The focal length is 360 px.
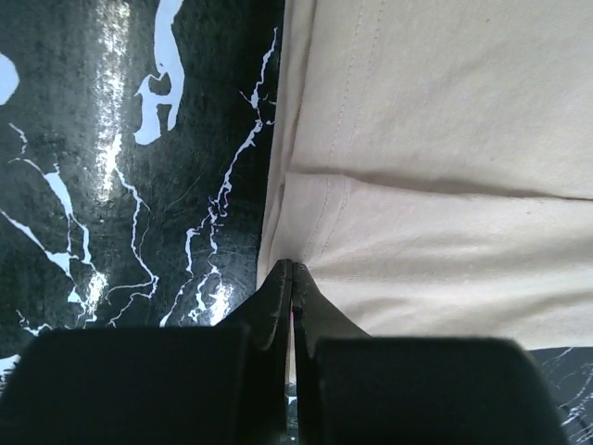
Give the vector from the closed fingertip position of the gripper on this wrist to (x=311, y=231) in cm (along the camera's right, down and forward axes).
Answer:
(0.8, -1.7, 0.5)

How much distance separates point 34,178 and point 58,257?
34 millimetres

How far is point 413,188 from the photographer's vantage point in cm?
15.5

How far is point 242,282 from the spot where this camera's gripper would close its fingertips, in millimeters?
29

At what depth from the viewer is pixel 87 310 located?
15.8cm

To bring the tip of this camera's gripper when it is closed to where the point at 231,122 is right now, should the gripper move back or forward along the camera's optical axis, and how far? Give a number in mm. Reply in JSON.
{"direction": "back", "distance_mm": 24}

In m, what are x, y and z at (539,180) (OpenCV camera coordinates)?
(0.112, -0.021, 0.165)

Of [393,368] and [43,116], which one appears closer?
[393,368]

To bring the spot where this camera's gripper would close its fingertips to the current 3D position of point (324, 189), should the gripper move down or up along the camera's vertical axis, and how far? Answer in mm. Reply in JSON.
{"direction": "up", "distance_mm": 34}

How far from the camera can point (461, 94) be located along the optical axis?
0.448 feet

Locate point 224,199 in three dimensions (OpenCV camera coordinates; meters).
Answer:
(-0.028, -0.010, 0.141)

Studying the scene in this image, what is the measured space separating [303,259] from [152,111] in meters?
0.083

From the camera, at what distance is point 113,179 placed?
0.128 meters

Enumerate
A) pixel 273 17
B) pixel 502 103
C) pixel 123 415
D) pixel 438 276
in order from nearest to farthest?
pixel 123 415, pixel 273 17, pixel 502 103, pixel 438 276

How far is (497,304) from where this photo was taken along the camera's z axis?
0.209 metres

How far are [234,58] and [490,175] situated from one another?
118 millimetres

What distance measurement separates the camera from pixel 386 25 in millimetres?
118

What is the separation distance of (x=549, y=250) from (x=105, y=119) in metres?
0.215

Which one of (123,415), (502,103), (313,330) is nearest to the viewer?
(123,415)

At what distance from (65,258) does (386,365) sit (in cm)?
14.9

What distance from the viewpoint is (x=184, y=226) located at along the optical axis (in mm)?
144

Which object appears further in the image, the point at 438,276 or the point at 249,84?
the point at 438,276

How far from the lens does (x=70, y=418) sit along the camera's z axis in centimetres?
2.9

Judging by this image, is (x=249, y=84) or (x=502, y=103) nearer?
(x=249, y=84)

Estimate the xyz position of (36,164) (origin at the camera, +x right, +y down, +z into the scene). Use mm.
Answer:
(-88, -21, 120)

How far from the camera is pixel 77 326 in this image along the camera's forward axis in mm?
162

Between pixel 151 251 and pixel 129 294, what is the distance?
0.026 meters
